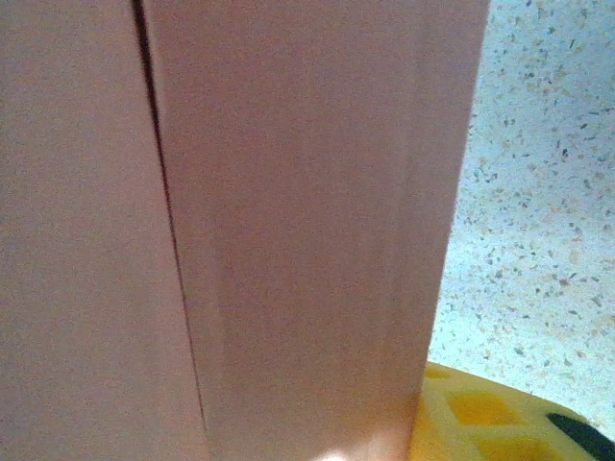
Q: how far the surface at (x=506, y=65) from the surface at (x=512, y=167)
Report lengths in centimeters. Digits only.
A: 4.2
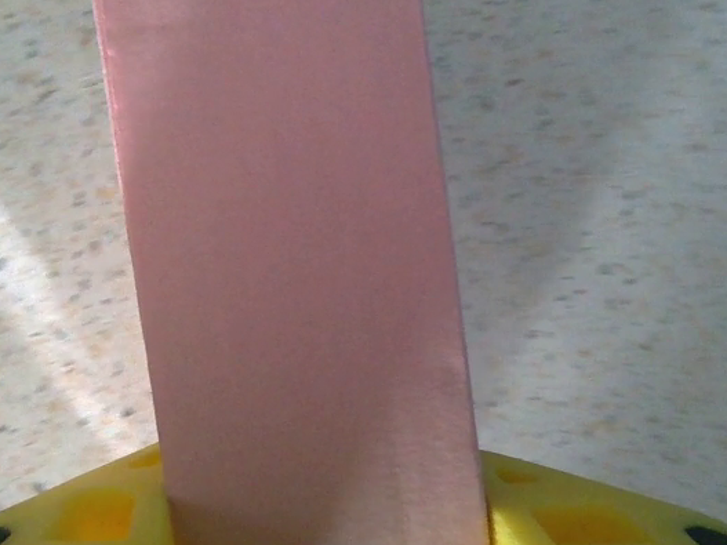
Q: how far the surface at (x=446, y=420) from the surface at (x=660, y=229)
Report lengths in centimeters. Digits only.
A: 16.0
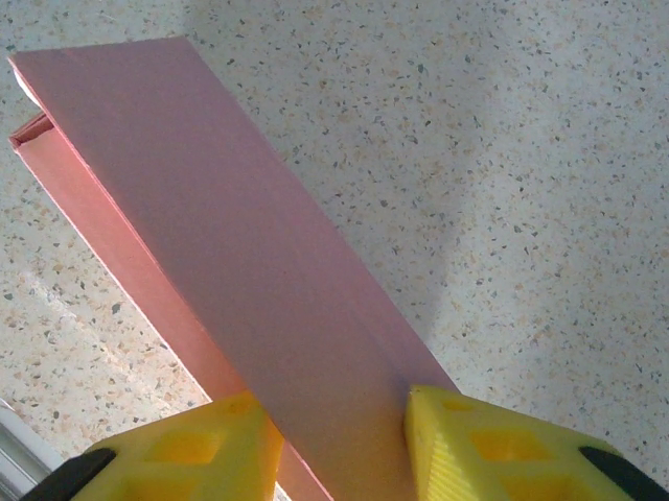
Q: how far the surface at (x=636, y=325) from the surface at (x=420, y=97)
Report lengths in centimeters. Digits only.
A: 16.5
